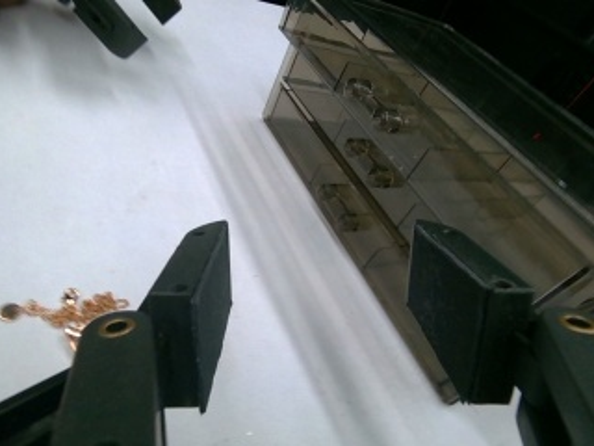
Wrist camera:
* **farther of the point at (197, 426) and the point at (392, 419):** the point at (392, 419)
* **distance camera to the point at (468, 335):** 7.7 centimeters
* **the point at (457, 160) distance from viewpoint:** 18.3 centimeters
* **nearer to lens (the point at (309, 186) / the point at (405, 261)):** the point at (405, 261)
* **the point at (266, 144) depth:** 29.5 centimeters
